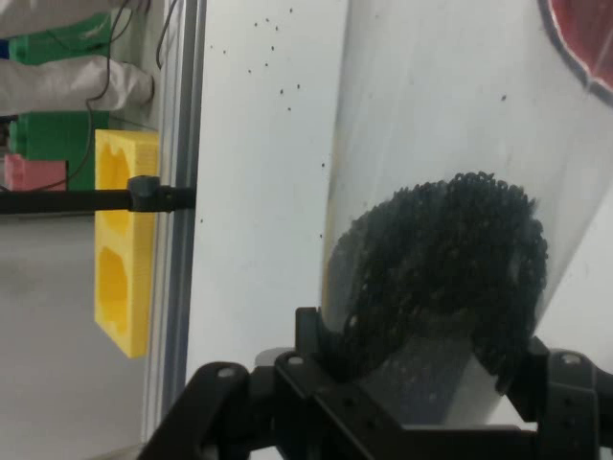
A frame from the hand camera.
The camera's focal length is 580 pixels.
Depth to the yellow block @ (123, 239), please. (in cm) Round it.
79 cm or so.
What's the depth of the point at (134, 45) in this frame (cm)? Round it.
204 cm.
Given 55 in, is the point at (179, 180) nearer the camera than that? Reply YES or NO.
YES.
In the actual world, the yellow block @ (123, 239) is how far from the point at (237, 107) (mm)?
Approximately 357 mm.
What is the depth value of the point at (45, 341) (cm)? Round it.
120 cm or so.
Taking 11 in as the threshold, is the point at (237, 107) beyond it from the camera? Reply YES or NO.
YES.
